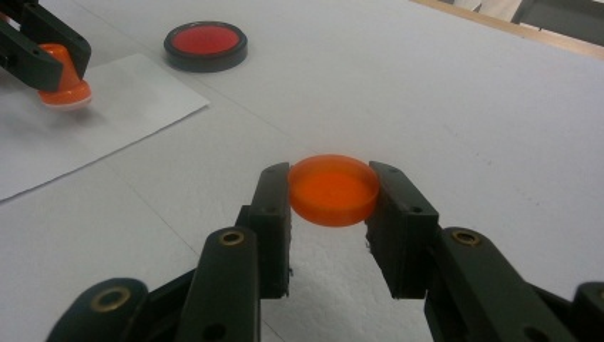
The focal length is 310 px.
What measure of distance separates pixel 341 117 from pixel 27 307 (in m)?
0.19

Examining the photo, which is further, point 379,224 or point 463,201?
point 463,201

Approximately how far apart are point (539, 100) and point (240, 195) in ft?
0.83

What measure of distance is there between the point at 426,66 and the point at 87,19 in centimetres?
32.7

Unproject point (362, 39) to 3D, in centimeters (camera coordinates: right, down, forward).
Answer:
(6.0, -13.0, 30.5)

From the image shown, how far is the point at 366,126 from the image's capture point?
215mm

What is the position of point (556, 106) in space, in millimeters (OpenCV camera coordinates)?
(205, -52, 247)

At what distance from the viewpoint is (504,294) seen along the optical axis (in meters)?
0.05

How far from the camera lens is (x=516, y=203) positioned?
0.18 metres

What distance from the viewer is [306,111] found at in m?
0.22

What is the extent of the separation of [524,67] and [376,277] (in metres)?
0.27

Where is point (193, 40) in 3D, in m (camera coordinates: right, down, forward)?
(-0.092, -0.110, 0.260)

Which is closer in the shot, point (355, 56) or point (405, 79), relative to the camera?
point (405, 79)

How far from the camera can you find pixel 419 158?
0.20m

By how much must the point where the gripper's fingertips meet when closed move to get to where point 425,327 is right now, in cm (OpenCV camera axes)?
(4.3, 5.9, 1.6)

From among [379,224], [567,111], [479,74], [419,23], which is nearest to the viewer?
[379,224]

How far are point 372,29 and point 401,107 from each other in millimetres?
134

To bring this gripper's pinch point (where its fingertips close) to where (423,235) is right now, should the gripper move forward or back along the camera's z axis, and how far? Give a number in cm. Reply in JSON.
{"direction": "back", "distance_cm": 4.1}

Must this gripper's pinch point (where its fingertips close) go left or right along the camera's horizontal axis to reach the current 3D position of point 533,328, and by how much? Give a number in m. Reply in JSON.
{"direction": "right", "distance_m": 0.026}

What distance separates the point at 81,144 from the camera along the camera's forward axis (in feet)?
0.61

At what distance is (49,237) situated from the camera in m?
0.14

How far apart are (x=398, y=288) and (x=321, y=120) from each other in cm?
15.5

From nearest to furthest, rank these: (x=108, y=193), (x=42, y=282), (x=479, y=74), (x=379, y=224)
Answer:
(x=379, y=224) < (x=42, y=282) < (x=108, y=193) < (x=479, y=74)

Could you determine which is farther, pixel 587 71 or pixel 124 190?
pixel 587 71

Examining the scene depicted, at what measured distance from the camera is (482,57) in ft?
0.96

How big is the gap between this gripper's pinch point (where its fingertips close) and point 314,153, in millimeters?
83

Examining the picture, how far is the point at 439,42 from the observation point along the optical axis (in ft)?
1.02
